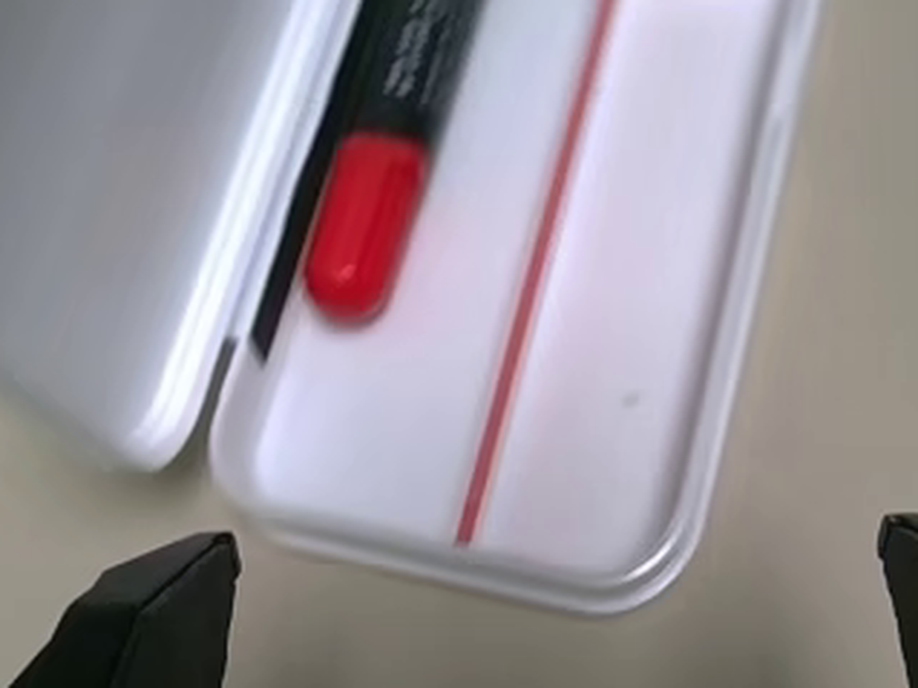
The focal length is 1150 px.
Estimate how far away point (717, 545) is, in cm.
19.4
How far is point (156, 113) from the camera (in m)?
0.184
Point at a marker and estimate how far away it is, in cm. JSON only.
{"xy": [421, 15], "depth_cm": 21.7}
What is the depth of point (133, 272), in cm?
18.4
